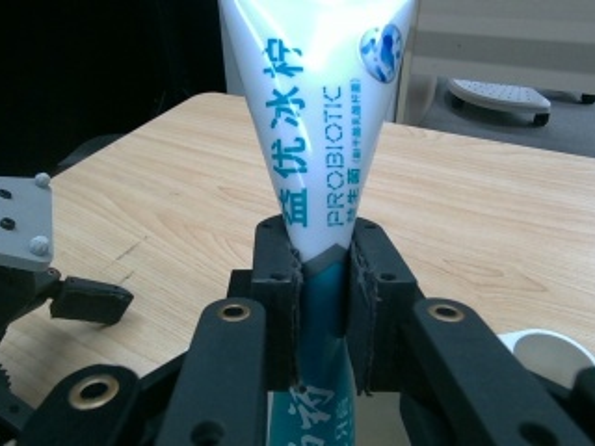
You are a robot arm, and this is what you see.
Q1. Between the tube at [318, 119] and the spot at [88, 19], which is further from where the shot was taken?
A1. The spot at [88, 19].

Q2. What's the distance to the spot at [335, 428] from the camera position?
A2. Approx. 9.9 cm.

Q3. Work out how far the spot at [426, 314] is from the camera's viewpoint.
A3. Approx. 7.2 cm.

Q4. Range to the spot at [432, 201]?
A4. Approx. 32.8 cm.

